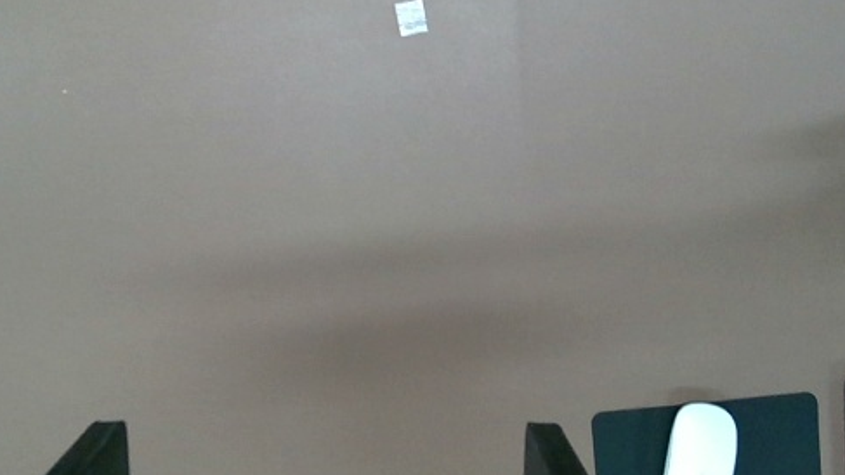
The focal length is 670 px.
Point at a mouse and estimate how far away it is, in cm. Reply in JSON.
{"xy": [701, 455], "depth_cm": 62.1}
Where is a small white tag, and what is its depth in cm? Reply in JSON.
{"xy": [408, 11], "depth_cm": 59.3}
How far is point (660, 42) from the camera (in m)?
0.587
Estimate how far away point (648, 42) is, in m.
0.588
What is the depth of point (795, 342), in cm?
61.7
